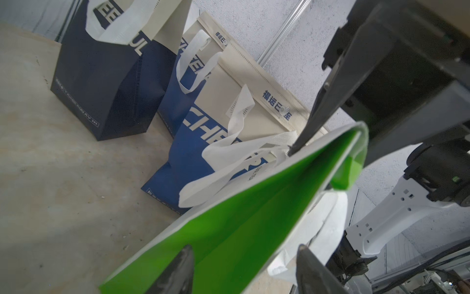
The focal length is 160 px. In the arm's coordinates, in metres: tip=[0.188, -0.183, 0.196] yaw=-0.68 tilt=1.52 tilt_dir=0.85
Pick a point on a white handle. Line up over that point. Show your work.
White handle: at (201, 39)
Where the gripper would land: below the image
Offset right in the image ≈ -0.140 m
Offset up in the image ≈ 0.380 m
Image right, in the arm's axes = (cos(yaw), sin(yaw)) = (cos(-0.68), sin(-0.68)) = (0.778, -0.629)
Image up, in the arm's axes = (-sin(yaw), cos(yaw)) = (0.629, 0.778)
Move = offset right × image right + offset up × image up = -0.140 × (0.778, -0.629) + 0.380 × (0.629, 0.778) = (0.130, 0.384) m
Target = tip + move = (0.188, -0.183) + (0.130, 0.384) = (0.318, 0.201) m
Distance to move = √(0.130² + 0.384²) = 0.405 m
Lined up already (within 0.02 m)? 0.405 ≥ 0.02, so no
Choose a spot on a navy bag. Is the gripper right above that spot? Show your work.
Navy bag: at (111, 78)
Where the gripper would land: below the image
Offset right in the image ≈ -0.178 m
Offset up in the image ≈ 0.189 m
Image right, in the arm's axes = (cos(yaw), sin(yaw)) = (cos(-0.68), sin(-0.68)) = (0.778, -0.629)
Image up, in the arm's axes = (-sin(yaw), cos(yaw)) = (0.629, 0.778)
Move = offset right × image right + offset up × image up = -0.178 × (0.778, -0.629) + 0.189 × (0.629, 0.778) = (-0.020, 0.259) m
Target = tip + move = (0.188, -0.183) + (-0.020, 0.259) = (0.168, 0.076) m
Distance to move = √((-0.020)² + 0.259²) = 0.260 m
Lined up (within 0.02 m)? 0.260 ≥ 0.02, so no
